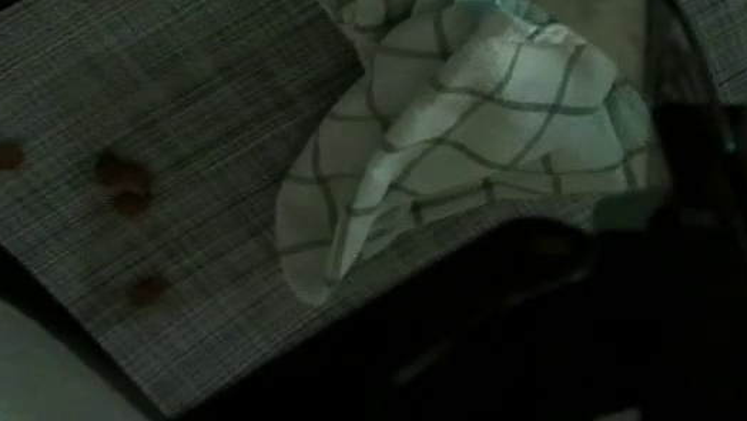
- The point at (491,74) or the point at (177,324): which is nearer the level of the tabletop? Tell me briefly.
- Of the point at (491,74) and the point at (177,324), the point at (177,324) is lower.
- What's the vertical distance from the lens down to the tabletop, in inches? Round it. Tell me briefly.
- The lens's height over the tabletop is 16 inches.
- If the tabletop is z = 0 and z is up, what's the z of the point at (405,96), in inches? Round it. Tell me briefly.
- Relative to the tabletop, the height of the point at (405,96) is 2 inches.
